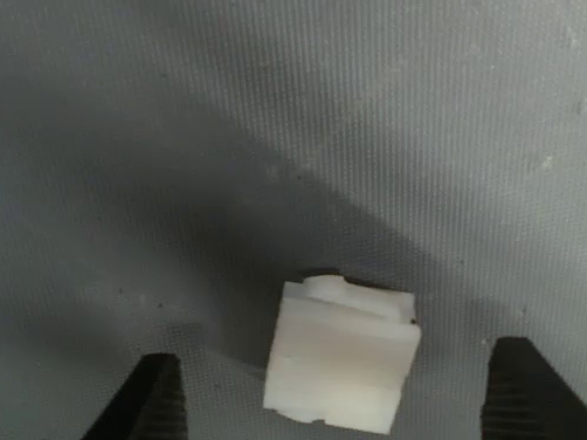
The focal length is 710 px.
How far back from the lens is point (x=205, y=6) (centimeters)?
10.6 cm

Does the gap between the lens and point (x=475, y=23) exceed 20 cm?
No

Camera distance of point (x=172, y=369) (centimeters)?
11.5 cm

Camera distance of point (x=351, y=180) (centimeters)?
12.1 cm

How far is point (x=409, y=300) from where the picture was taken (centimeters)?
13.0 cm

distance from camera to point (x=538, y=183) (centimeters)?
12.1 cm

